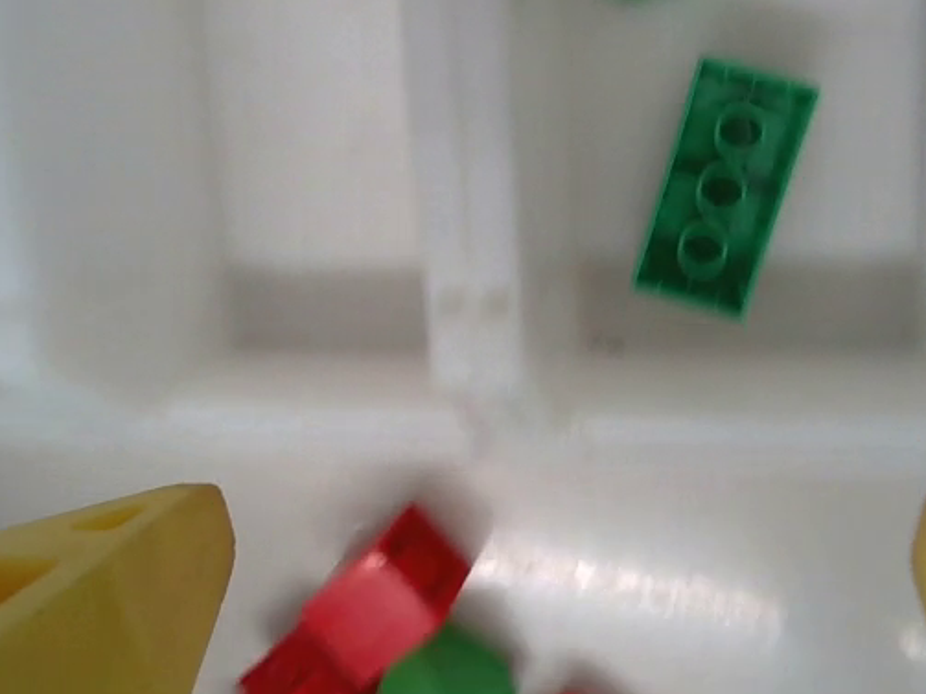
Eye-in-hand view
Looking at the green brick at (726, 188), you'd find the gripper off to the left in this shot.
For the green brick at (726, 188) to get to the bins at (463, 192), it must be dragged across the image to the left.
